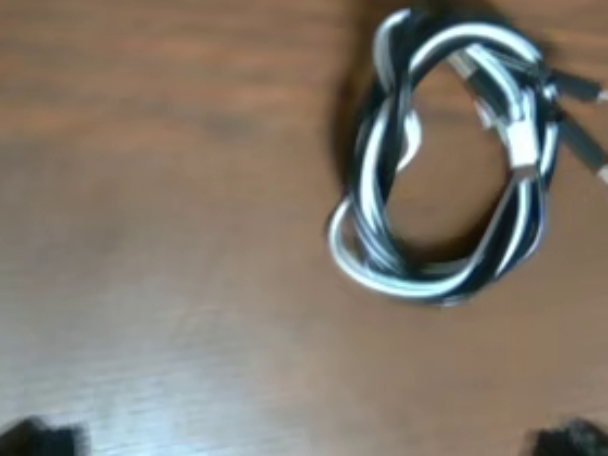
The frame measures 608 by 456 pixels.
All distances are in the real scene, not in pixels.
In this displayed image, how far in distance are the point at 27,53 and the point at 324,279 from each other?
14.0cm

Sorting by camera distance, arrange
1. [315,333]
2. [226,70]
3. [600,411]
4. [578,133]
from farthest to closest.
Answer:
1. [600,411]
2. [578,133]
3. [315,333]
4. [226,70]

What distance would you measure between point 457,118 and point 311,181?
0.072 meters

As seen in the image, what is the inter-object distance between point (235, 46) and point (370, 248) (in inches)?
3.67

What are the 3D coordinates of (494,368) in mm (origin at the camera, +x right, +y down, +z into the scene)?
(87, 64, 325)

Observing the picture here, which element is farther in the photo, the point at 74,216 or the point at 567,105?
the point at 567,105

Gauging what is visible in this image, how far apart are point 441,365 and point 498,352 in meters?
0.030

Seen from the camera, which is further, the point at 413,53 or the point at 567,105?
the point at 567,105

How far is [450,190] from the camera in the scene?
30.6 cm

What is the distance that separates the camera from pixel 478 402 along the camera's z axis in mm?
324

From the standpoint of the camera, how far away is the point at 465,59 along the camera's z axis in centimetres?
28.5

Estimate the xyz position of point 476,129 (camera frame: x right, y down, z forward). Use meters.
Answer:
(0.075, -0.043, 0.307)

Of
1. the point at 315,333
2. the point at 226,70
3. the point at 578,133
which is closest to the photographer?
the point at 226,70

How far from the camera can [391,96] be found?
0.260 meters

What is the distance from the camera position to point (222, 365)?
278 millimetres

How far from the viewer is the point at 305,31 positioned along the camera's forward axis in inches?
10.80

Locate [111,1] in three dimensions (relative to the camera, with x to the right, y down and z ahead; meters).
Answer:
(-0.068, -0.080, 0.248)

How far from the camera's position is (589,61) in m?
0.325

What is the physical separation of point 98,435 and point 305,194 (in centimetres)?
12.0

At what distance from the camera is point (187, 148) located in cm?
26.3

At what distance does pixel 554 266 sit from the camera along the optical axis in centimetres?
33.1

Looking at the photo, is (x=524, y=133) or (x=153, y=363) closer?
(x=153, y=363)

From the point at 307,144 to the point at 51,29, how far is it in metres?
0.103
